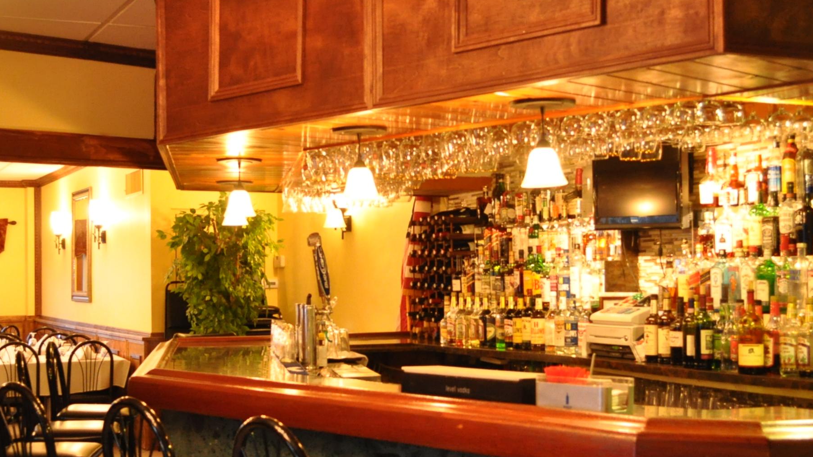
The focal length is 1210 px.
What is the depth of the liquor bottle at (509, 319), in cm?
639.9
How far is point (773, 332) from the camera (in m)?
4.87
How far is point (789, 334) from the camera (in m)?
4.68
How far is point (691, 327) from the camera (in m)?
5.15
